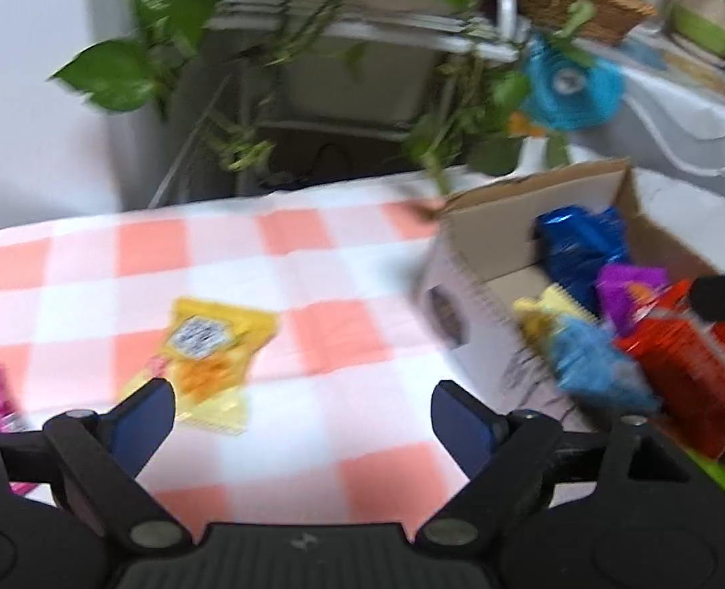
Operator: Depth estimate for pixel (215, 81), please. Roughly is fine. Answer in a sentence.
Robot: Pixel (215, 81) sits about 59 centimetres away.
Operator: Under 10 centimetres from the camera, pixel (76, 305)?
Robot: No.
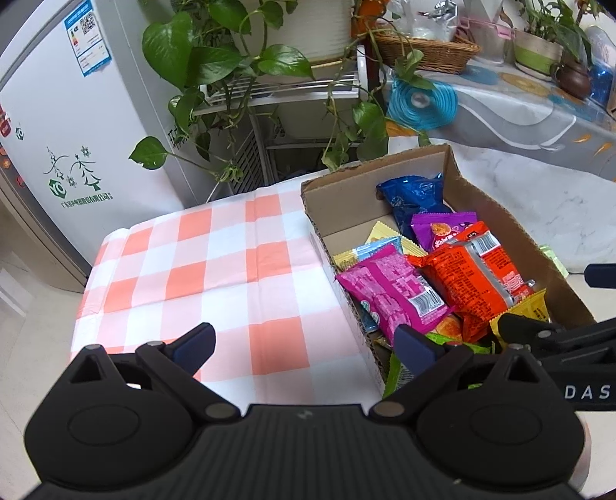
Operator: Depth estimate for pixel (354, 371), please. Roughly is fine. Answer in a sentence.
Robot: Pixel (354, 371) sits about 24 centimetres away.
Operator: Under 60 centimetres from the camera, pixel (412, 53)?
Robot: Yes.
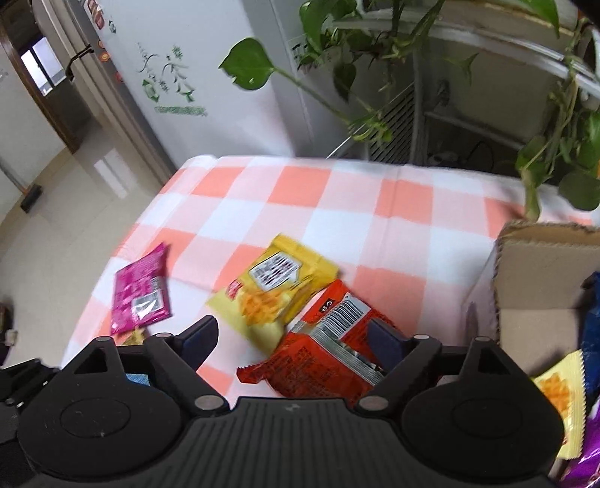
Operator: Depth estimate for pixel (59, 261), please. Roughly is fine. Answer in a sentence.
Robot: Pixel (59, 261) sits about 92 centimetres away.
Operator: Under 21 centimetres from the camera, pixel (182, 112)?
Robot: No.
